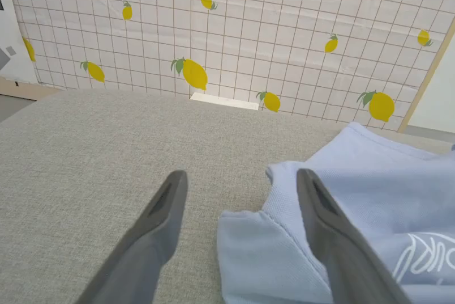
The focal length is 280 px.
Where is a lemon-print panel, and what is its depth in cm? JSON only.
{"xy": [237, 33], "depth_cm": 78.2}
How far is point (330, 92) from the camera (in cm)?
84.4
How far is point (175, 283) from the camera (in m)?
0.167
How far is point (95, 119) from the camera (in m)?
0.317
